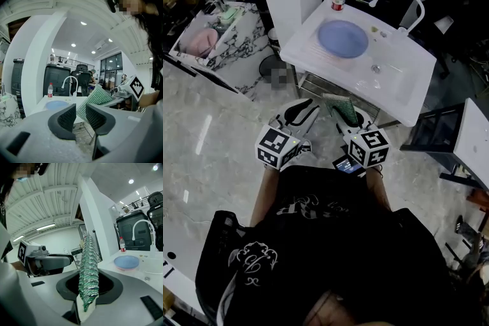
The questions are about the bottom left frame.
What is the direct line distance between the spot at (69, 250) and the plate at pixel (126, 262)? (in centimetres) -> 387.7 cm
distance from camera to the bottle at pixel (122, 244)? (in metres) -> 0.453 m
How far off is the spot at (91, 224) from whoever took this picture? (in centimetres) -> 151.9 cm
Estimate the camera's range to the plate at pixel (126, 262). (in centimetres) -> 33.3 cm
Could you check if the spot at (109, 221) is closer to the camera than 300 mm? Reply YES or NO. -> NO
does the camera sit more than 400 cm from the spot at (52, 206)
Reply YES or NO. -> NO
